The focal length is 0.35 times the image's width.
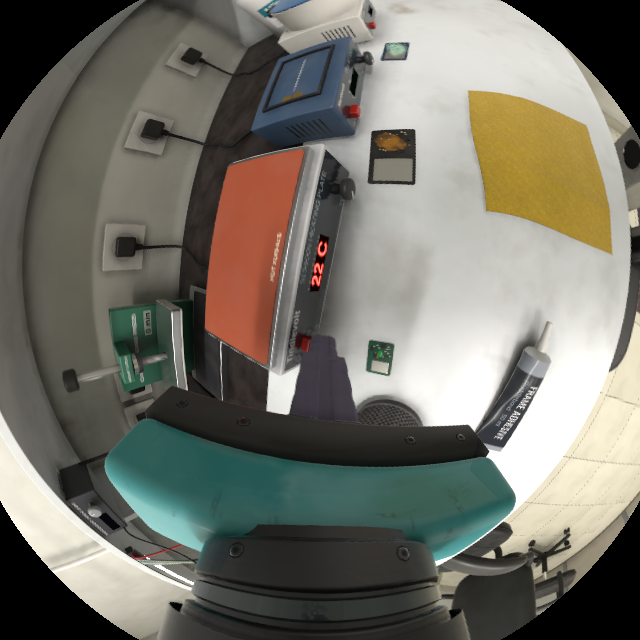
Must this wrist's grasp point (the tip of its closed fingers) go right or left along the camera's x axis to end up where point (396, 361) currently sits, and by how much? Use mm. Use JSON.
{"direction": "right", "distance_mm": 72}

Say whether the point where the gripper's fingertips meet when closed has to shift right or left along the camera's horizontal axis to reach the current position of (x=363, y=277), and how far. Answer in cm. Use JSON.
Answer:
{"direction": "right", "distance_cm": 4.0}

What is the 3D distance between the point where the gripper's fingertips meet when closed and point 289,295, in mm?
60

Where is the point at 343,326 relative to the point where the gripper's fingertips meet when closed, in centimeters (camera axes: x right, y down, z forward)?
(2.2, -1.9, 1.9)

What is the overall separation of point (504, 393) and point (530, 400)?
0.030 m

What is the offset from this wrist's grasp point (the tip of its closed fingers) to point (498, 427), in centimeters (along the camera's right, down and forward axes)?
(16.9, 7.8, -6.1)

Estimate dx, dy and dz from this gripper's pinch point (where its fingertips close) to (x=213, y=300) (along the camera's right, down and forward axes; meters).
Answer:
(-0.116, -0.046, 0.012)

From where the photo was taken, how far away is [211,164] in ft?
1.020

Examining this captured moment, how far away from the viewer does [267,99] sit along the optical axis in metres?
0.160

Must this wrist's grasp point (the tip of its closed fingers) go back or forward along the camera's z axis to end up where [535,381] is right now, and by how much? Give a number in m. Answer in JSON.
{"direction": "back", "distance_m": 0.091}

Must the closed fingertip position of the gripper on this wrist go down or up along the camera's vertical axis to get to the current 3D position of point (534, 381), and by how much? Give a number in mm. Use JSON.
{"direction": "down", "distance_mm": 25}

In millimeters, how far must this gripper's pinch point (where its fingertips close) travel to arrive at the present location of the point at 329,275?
71

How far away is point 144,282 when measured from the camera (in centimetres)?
33.2

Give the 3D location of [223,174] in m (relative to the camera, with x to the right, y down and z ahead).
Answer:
(-0.164, -0.247, 0.294)

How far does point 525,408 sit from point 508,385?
34 mm

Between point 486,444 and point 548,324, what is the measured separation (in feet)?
0.439

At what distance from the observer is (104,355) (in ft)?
0.912

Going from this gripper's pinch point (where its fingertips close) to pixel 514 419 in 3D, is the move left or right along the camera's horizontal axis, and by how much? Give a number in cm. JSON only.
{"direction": "right", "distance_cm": 17.9}

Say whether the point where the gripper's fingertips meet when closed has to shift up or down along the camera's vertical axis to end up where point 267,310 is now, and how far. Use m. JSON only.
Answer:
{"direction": "up", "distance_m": 0.033}

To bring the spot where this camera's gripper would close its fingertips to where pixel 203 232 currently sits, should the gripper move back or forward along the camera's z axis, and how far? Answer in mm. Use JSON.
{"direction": "forward", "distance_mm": 128}
